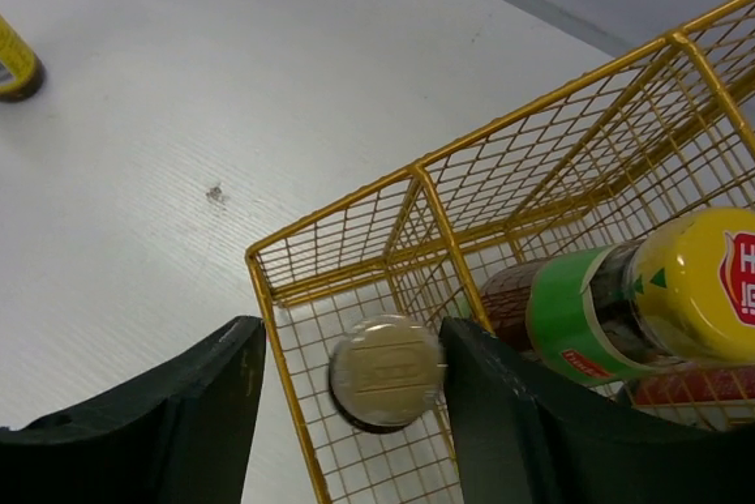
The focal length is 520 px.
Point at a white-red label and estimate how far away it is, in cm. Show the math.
Position in the image: (747, 264)
Opposite edges: (745, 233), (745, 324)
Span in the image = 324 − 233 = 91 px
Physical span ≈ 1.9 cm
Depth = focal length × physical span / span in the image = 520 × 1.9 / 91 = 10.9 cm
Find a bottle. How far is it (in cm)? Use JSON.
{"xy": [634, 310], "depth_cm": 11.7}
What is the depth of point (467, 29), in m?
0.391
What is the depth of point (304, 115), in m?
0.364
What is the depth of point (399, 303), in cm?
32.4
